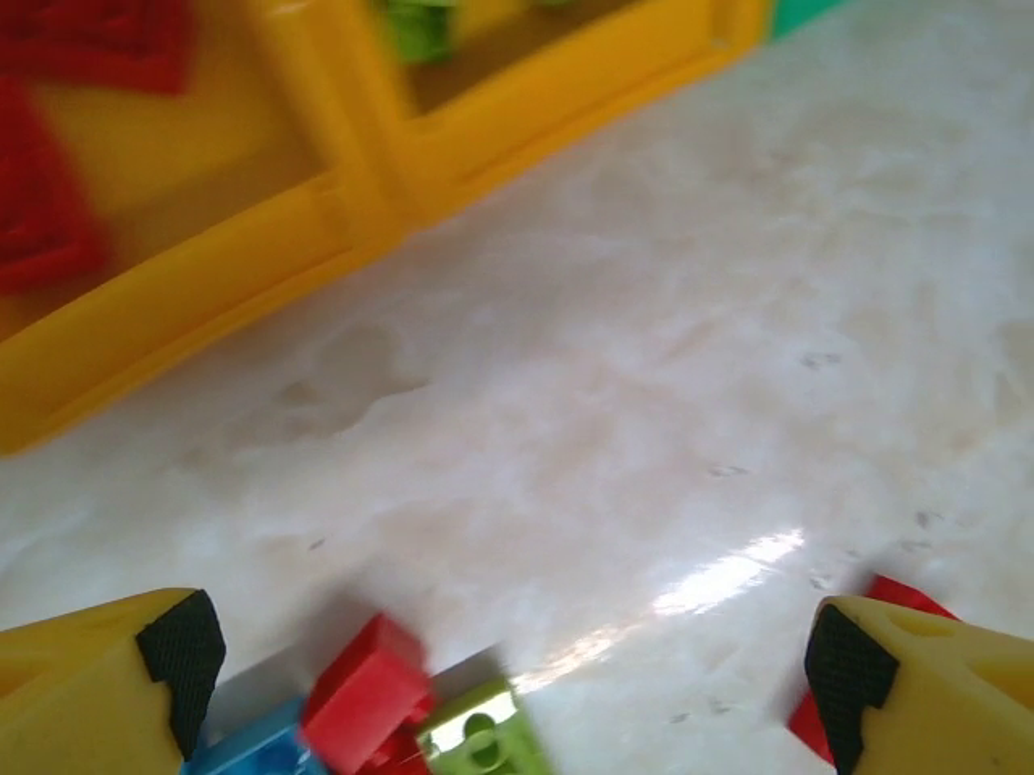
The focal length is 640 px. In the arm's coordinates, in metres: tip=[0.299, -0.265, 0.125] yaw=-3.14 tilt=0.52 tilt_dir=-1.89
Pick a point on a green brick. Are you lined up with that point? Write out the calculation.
Green brick: pixel (479, 733)
Where the gripper would land: (448, 511)
Error right in the picture ≈ 0.009 m
Error up in the picture ≈ -0.067 m
Picture right, in the arm's axes = (cos(yaw), sin(yaw)) = (cos(-3.14), sin(-3.14)) = (-1.000, -0.002)
Picture up, in the arm's axes = (-sin(yaw), cos(yaw)) = (0.002, -1.000)
Move = error right × picture right + error up × picture up = 0.009 × (-1.000, -0.002) + (-0.067) × (0.002, -1.000) = (-0.009, 0.067) m
Target = tip + move = (0.299, -0.265) + (-0.009, 0.067) = (0.290, -0.198) m
Length of the move = √((-0.009)² + 0.067²) = 0.068 m
Lined up (within 0.02 m)? 0.068 ≥ 0.02, so no
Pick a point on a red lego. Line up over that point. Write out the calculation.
Red lego: pixel (131, 44)
Where the gripper would land: (448, 511)
Error right in the picture ≈ -0.090 m
Error up in the picture ≈ 0.129 m
Picture right, in the arm's axes = (cos(yaw), sin(yaw)) = (cos(-3.14), sin(-3.14)) = (-1.000, -0.002)
Picture up, in the arm's axes = (-sin(yaw), cos(yaw)) = (0.002, -1.000)
Move = error right × picture right + error up × picture up = -0.090 × (-1.000, -0.002) + 0.129 × (0.002, -1.000) = (0.090, -0.129) m
Target = tip + move = (0.299, -0.265) + (0.090, -0.129) = (0.389, -0.394) m
Length of the move = √(0.090² + (-0.129)²) = 0.157 m
Already lined up (within 0.02 m)? 0.157 ≥ 0.02, so no
